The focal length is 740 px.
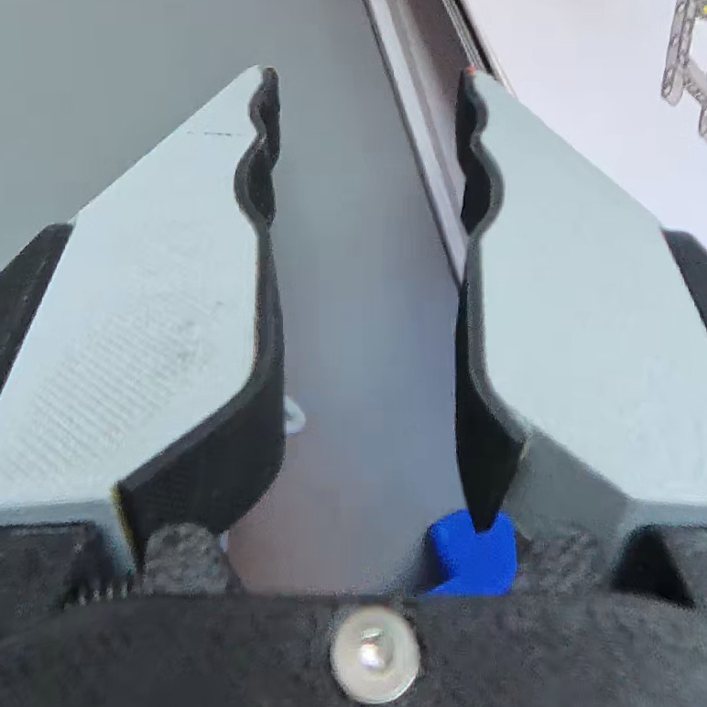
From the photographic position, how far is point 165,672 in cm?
5.7

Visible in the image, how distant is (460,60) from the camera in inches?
7.16

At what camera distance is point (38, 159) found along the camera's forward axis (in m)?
0.164

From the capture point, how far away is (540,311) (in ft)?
0.274
